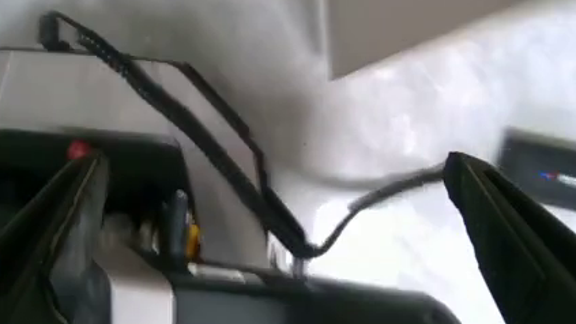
Out of the spot at (524, 87) and the spot at (63, 26), the one further from the camera is the spot at (524, 87).
Of the spot at (155, 296) and the spot at (560, 189), the camera is farther from the spot at (560, 189).
Along the camera's viewing axis, the spot at (117, 83) is 521 mm out.
Of the two, the spot at (33, 159) and the spot at (222, 82), the farther is the spot at (222, 82).
